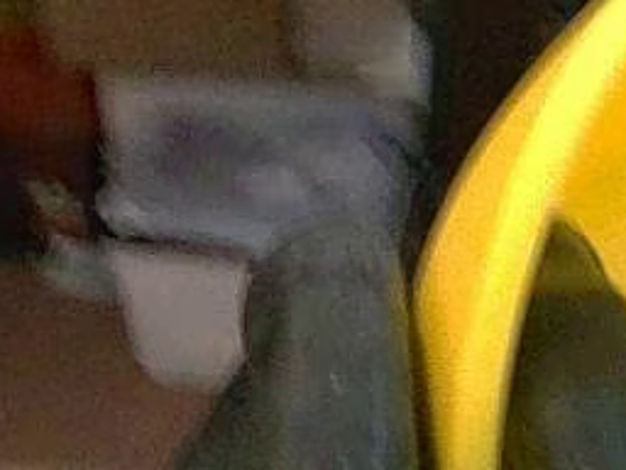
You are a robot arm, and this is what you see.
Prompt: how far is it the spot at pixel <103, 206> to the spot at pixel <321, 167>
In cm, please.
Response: 23.6 cm.

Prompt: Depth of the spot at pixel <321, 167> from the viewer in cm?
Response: 108.3 cm.

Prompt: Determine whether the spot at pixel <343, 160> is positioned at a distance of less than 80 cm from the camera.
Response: No.

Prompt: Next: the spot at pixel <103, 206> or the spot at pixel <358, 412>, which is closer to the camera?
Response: The spot at pixel <358, 412>.

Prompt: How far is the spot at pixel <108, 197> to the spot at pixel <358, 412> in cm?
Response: 103.0 cm.

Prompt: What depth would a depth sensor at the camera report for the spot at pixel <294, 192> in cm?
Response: 106.7 cm.

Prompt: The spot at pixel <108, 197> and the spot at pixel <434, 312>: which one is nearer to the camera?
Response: The spot at pixel <434, 312>.

